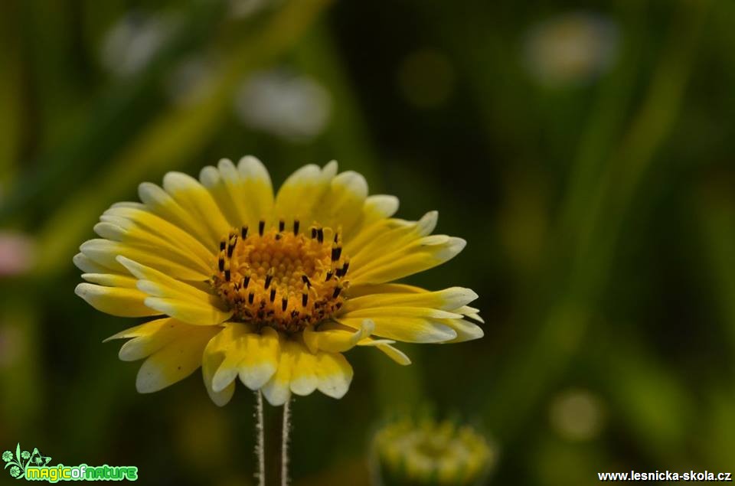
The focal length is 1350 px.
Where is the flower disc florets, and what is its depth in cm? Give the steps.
Pixel: (282, 275)
Edges: (215, 273), (345, 276)
Size in pixels = √((345 - 215)² + (276 - 273)²) = 130 px
Physical size ≈ 1.4 cm
Depth = focal length · physical size / size in pixels = 1350 · 1.4 / 130 = 14.5 cm
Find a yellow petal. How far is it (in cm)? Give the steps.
Pixel: (412, 298)
Edges: (344, 303), (476, 297)
Size in pixels = √((476 - 344)² + (303 - 297)²) = 132 px
Physical size ≈ 1.3 cm
Depth = focal length · physical size / size in pixels = 1350 · 1.3 / 132 = 13.3 cm
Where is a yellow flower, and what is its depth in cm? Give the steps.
Pixel: (267, 279)
Edges: (83, 273), (475, 295)
Size in pixels = √((475 - 83)² + (295 - 273)²) = 393 px
Physical size ≈ 4.0 cm
Depth = focal length · physical size / size in pixels = 1350 · 4.0 / 393 = 13.7 cm
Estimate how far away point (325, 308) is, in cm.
13.9
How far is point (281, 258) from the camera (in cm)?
15.0
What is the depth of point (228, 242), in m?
0.14
